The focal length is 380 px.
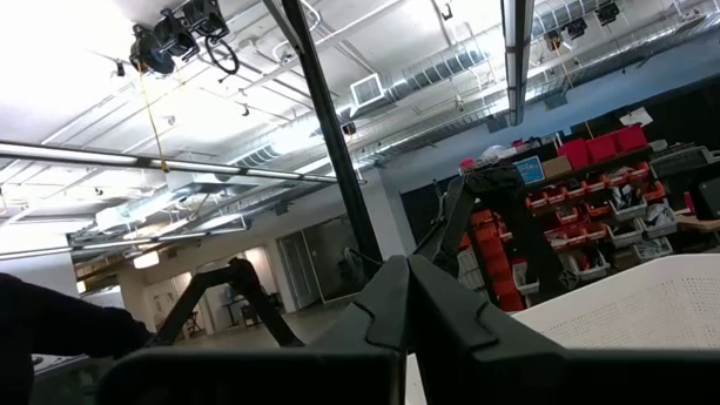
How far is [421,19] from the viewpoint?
3.747 m

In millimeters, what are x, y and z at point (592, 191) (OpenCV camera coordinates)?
(1357, -61, 2184)

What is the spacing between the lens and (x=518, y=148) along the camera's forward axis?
481.8cm

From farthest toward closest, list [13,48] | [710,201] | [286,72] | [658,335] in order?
[286,72], [13,48], [710,201], [658,335]

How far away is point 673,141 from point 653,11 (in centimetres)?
158.2

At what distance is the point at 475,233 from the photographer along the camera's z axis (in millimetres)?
2930

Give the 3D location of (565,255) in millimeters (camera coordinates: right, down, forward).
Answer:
(1247, 321, 2275)

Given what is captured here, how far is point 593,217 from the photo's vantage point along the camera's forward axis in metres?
2.195

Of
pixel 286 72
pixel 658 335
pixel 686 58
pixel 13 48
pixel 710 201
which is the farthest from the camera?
pixel 686 58

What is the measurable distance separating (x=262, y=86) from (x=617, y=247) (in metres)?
3.484

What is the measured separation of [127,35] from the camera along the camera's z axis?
2.820 meters

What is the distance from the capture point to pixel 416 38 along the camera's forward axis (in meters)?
4.018

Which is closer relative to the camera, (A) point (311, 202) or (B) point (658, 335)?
(B) point (658, 335)

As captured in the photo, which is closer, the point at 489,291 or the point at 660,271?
the point at 660,271

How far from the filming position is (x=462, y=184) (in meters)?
0.645

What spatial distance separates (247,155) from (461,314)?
203.41 inches

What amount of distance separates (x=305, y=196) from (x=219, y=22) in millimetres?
3508

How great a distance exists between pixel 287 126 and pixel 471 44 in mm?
2410

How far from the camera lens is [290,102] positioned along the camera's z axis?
4.521 metres

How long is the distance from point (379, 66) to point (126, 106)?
2.605m

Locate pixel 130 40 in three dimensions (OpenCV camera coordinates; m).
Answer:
(-1.719, -1.217, 2.875)

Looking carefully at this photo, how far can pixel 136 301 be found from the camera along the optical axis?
5500mm
